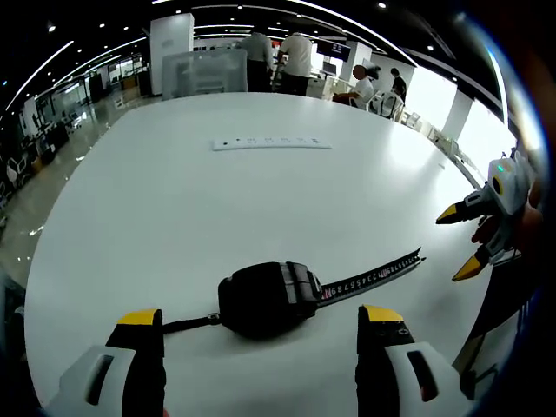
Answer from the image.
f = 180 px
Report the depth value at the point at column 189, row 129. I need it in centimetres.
41.9 centimetres

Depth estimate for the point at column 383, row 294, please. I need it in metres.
0.195 metres

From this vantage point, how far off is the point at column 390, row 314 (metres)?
0.079 metres

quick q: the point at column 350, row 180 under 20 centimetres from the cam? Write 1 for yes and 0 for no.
0

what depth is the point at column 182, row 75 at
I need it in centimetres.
66.5 centimetres

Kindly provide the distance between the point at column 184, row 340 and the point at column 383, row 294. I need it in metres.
0.246 metres

